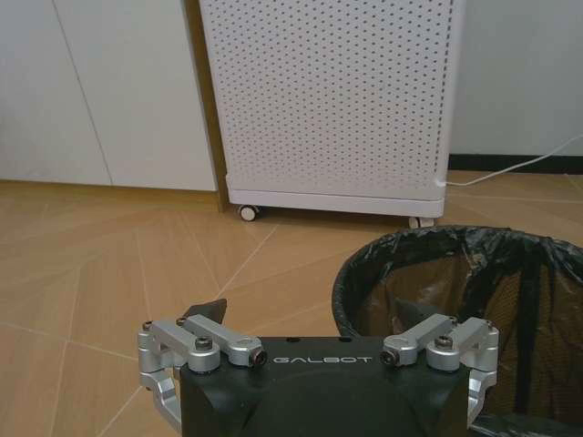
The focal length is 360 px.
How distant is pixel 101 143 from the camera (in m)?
1.078

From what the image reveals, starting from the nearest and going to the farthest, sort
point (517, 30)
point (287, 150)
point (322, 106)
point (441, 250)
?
1. point (441, 250)
2. point (322, 106)
3. point (287, 150)
4. point (517, 30)

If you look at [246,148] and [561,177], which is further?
[561,177]

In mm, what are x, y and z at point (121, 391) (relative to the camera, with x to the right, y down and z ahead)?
(-259, 248, 534)

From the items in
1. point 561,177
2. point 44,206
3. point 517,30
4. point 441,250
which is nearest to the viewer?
point 441,250

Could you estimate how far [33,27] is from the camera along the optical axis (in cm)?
96.8

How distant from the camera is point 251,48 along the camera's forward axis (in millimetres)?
786

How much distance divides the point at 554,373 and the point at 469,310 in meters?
0.091

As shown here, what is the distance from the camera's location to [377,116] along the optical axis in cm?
76.5

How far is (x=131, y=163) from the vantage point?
3.540 feet

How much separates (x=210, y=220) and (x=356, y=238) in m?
0.424

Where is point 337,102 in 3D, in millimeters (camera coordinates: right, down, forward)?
(93, -268, 778)

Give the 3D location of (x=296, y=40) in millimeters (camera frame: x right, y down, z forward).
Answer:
(3, -389, 749)

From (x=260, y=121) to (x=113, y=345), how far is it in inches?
22.33

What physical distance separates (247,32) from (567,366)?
79.0 cm

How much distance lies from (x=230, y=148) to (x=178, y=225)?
27.9cm

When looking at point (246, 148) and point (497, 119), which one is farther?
point (497, 119)

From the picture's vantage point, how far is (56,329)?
67.1 centimetres

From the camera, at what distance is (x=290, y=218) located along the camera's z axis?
100.3cm

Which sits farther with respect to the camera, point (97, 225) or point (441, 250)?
point (97, 225)

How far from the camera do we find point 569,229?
2.770 feet

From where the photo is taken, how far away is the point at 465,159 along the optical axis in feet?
4.006

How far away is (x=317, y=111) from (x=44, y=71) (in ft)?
2.711
